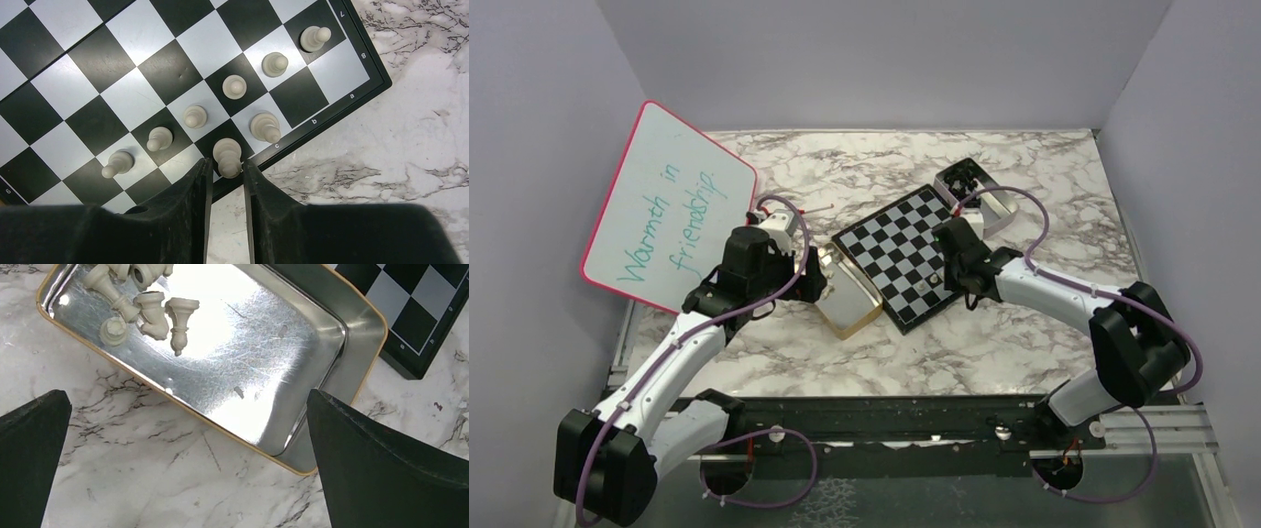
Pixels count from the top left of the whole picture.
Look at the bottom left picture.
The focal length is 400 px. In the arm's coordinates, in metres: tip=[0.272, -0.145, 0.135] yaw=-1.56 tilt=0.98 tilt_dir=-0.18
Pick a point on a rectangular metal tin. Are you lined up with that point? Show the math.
Rectangular metal tin: pixel (254, 343)
Where the gripper would land if lowered vertically: (145, 390)
Offset right in the image: about 0.075 m
Offset up in the image: about 0.032 m
Image right, in the arm's axes = (cos(yaw), sin(yaw)) = (cos(-1.56), sin(-1.56)) = (0.011, -1.000)
Image up, in the arm's axes = (-sin(yaw), cos(yaw)) = (1.000, 0.011)
Move = offset right * image right + offset up * image up = 0.075 * (0.011, -1.000) + 0.032 * (1.000, 0.011) = (0.033, -0.075) m
Target = tip + move = (0.272, -0.145) + (0.033, -0.075) = (0.305, -0.220) m
Distance to move = sqrt(0.033^2 + (-0.075)^2) = 0.082 m
Lined up (within 0.02 m)? 0.082 >= 0.02, so no
